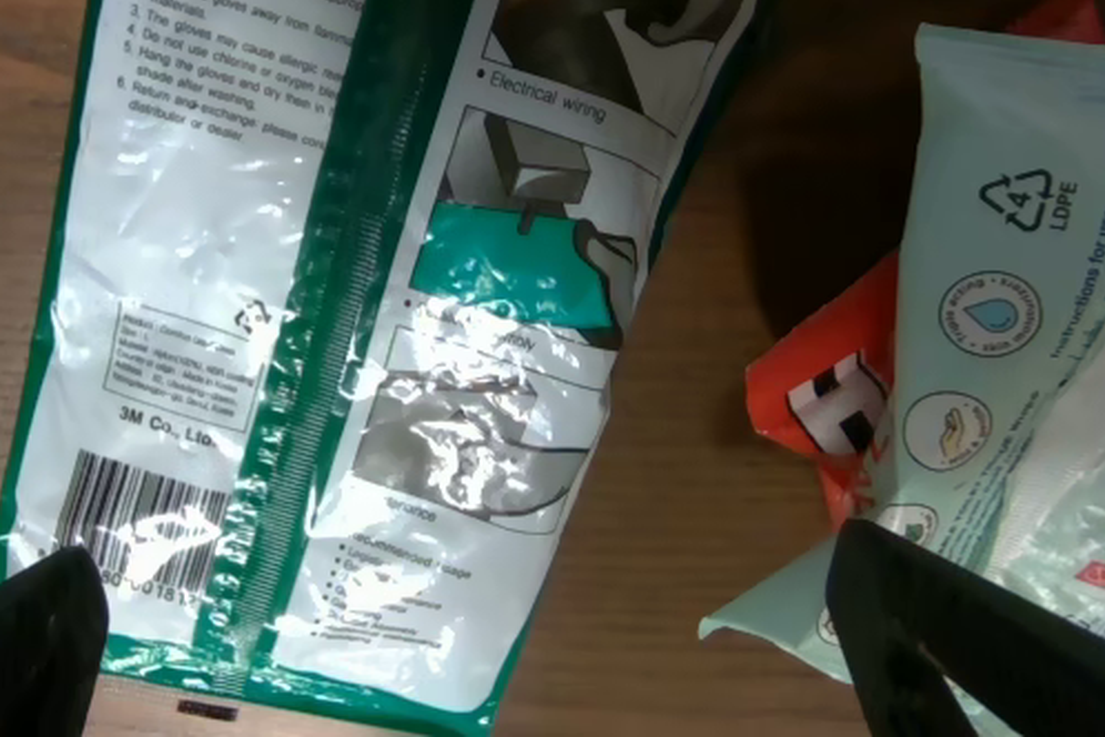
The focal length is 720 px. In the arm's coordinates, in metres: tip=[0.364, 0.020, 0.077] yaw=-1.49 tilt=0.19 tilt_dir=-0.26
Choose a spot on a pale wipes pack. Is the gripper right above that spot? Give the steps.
Pale wipes pack: pixel (1032, 338)
Where the gripper would land: (430, 414)
Error right in the image ≈ 0.089 m
Error up in the image ≈ 0.031 m
Image right, in the arm's axes = (cos(yaw), sin(yaw)) = (cos(-1.49), sin(-1.49)) = (0.081, -0.997)
Image up, in the arm's axes = (-sin(yaw), cos(yaw)) = (0.997, 0.081)
Move = error right × image right + error up × image up = 0.089 × (0.081, -0.997) + 0.031 × (0.997, 0.081) = (0.038, -0.086) m
Goal = tip + move = (0.364, 0.020) + (0.038, -0.086) = (0.402, -0.066) m
Distance to move = √(0.038² + (-0.086)²) = 0.094 m
Lined up (within 0.02 m)? 0.094 ≥ 0.02, so no
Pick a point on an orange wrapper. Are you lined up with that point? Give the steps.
Orange wrapper: pixel (833, 394)
Where the gripper would land: (430, 414)
Error right in the image ≈ 0.077 m
Error up in the image ≈ 0.012 m
Image right, in the arm's axes = (cos(yaw), sin(yaw)) = (cos(-1.49), sin(-1.49)) = (0.081, -0.997)
Image up, in the arm's axes = (-sin(yaw), cos(yaw)) = (0.997, 0.081)
Move = error right × image right + error up × image up = 0.077 × (0.081, -0.997) + 0.012 × (0.997, 0.081) = (0.018, -0.076) m
Goal = tip + move = (0.364, 0.020) + (0.018, -0.076) = (0.382, -0.056) m
Distance to move = √(0.018² + (-0.076)²) = 0.078 m
Lined up (within 0.02 m)? 0.078 ≥ 0.02, so no
